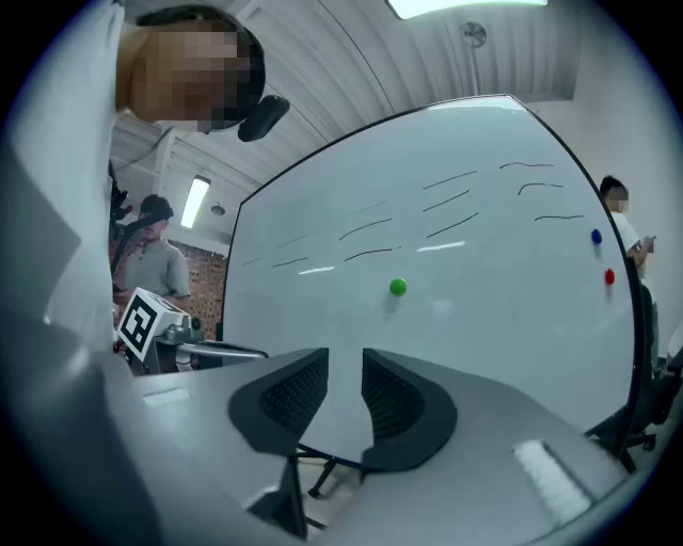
From the camera, how far is the spot at (x=257, y=365)?
Answer: It's roughly 73mm from the lens.
In this picture, how far from the camera is the spot at (x=272, y=368)?
Answer: It's roughly 72mm from the lens.
Which is the closer of the two, the spot at (x=268, y=390) or the spot at (x=384, y=376)?
Answer: The spot at (x=268, y=390) is nearer.
